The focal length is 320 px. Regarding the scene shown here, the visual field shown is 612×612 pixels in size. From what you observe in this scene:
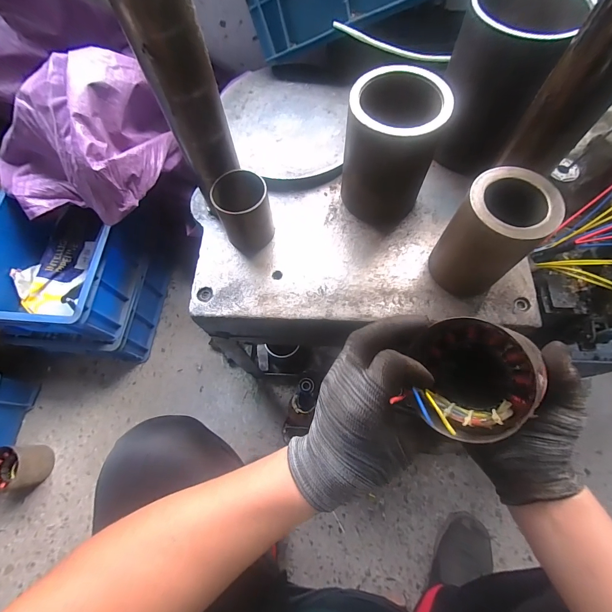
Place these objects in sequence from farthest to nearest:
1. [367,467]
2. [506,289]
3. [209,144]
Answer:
[506,289] > [209,144] > [367,467]

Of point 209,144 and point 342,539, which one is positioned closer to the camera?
point 209,144

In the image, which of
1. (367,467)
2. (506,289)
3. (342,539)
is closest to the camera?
(367,467)

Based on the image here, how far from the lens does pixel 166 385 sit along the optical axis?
83.4cm

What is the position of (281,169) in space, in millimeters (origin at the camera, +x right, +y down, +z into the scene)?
(-38, -209, 491)

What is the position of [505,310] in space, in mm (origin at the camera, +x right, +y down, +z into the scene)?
(258, 6, 414)

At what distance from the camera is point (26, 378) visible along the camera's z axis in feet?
2.73

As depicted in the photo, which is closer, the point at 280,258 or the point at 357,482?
the point at 357,482

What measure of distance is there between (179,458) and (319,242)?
32.3 centimetres

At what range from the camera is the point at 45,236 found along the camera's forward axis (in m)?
0.80

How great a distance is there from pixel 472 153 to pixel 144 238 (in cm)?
71.1

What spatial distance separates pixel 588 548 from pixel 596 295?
0.39 metres

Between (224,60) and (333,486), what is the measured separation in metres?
1.00

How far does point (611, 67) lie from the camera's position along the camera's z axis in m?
0.28

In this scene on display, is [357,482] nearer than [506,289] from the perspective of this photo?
Yes

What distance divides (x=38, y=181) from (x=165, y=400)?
1.829 feet

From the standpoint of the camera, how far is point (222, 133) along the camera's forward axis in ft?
1.24

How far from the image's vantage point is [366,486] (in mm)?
253

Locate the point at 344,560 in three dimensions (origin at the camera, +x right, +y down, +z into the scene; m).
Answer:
(0.083, 0.543, 0.683)

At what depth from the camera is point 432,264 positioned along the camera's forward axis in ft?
1.42

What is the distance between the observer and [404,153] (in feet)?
1.12

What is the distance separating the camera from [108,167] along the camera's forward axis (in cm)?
54.2

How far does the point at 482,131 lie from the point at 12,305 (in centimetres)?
101.5
